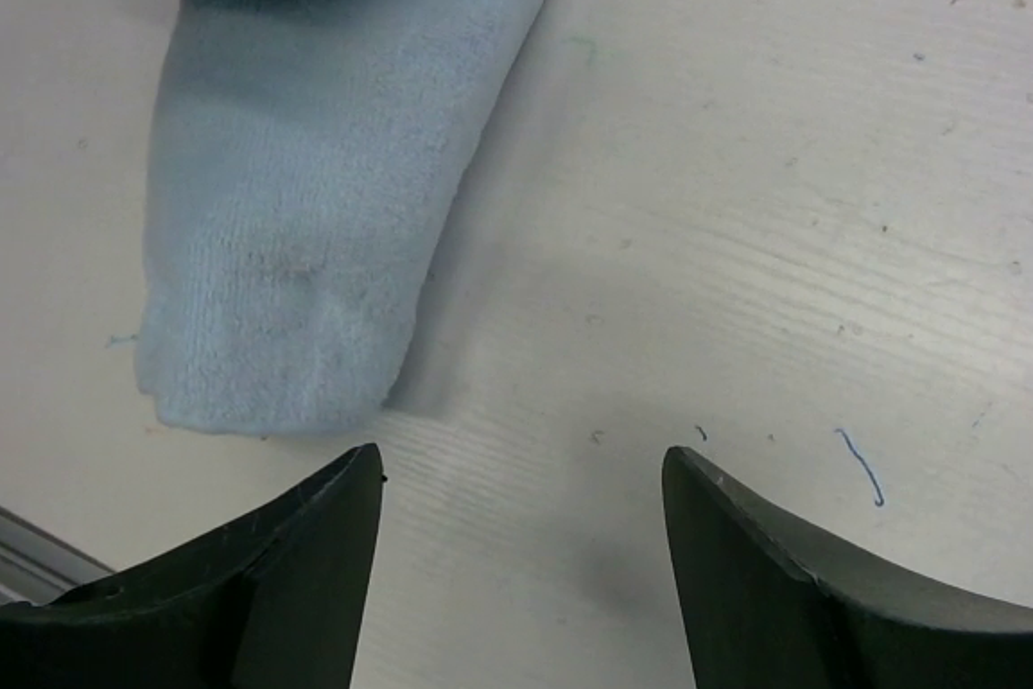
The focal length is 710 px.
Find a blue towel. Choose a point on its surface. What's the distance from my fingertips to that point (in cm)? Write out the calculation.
Where the fingertips would meet: at (520, 466), depth ≈ 14.9 cm
Blue towel: at (300, 173), depth ≈ 17.9 cm
Ahead = object depth - fingertip depth = 17.9 - 14.9 = 3.0 cm
Right of the fingertips ≈ -5.6 cm
Down from the fingertips ≈ -7.1 cm
Straight-line distance = √(ahead² + right² + down²) = √(3.0² + (-5.6)² + (-7.1)²) = 9.5 cm
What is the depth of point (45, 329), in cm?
27.5
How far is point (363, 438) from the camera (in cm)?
23.7
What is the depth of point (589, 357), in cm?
21.7
